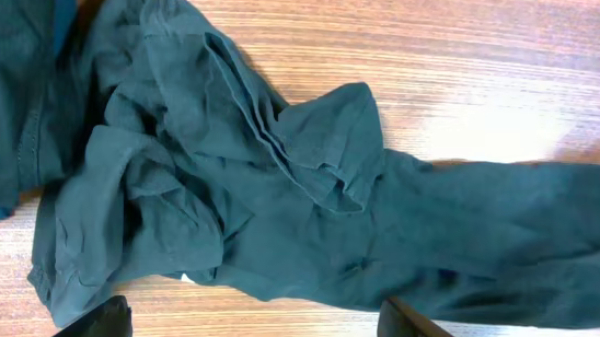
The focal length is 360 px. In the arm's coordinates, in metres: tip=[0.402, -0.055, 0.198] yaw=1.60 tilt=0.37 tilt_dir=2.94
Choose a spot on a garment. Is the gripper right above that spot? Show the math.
Garment: at (241, 190)
Spot straight below the gripper: (234, 205)
Gap right in the image: about 0.006 m
Gap up in the image: about 0.013 m
Image right, in the arm's axes = (cos(yaw), sin(yaw)) = (cos(1.60), sin(1.60)) = (-0.029, 1.000)
Image up, in the arm's axes = (-sin(yaw), cos(yaw)) = (-1.000, -0.029)
Move = gap right * image right + gap up * image up = 0.006 * (-0.029, 1.000) + 0.013 * (-1.000, -0.029) = (-0.013, 0.006) m
Goal = tip + move = (0.402, -0.055) + (-0.013, 0.006) = (0.389, -0.049) m
Distance to move = sqrt((-0.013)^2 + 0.006^2) = 0.014 m
Lined up (within 0.02 m)? 0.014 < 0.02, so yes
